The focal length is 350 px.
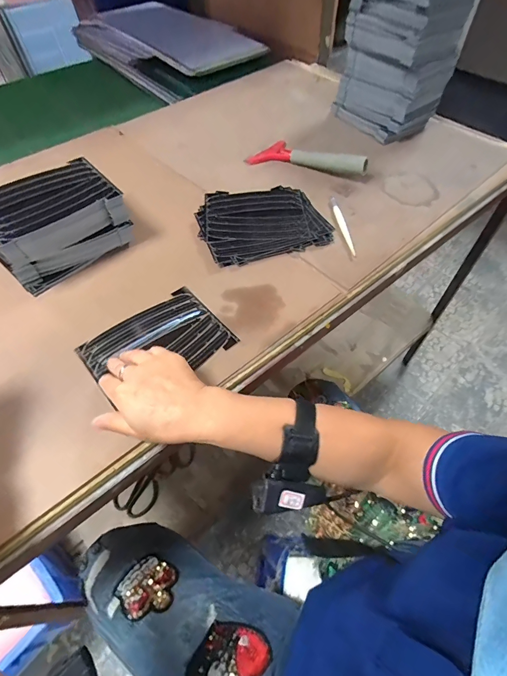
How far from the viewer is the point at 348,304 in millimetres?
479

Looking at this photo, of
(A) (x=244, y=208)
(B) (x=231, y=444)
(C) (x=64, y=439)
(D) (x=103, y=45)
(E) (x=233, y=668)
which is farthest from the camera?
(D) (x=103, y=45)

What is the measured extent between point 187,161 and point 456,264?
4.005 feet

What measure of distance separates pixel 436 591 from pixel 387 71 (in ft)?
2.478

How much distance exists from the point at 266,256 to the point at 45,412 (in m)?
0.341

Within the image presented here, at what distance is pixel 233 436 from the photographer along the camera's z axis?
32.4cm

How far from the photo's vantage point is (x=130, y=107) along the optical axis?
36.15 inches

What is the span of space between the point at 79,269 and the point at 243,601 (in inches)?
20.14

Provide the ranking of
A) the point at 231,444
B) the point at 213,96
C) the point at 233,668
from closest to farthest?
the point at 231,444
the point at 233,668
the point at 213,96

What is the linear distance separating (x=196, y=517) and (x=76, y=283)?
1.884 ft

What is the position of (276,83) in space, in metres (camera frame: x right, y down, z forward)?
(0.054, -0.591, 0.821)

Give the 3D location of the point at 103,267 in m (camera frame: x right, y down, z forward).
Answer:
(-0.215, -0.101, 0.509)

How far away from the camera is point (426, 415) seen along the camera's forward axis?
3.756 feet

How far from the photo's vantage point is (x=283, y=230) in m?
0.530

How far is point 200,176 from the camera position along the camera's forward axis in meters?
0.630

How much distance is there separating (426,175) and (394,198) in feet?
0.281

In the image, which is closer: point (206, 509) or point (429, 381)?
point (206, 509)

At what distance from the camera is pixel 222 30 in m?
0.989

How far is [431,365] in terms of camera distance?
123.5 cm

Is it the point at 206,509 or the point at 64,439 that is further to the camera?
the point at 206,509

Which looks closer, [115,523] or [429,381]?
[115,523]

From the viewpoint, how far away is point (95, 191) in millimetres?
466

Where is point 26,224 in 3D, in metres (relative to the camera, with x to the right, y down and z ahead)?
(-0.277, -0.139, 0.431)
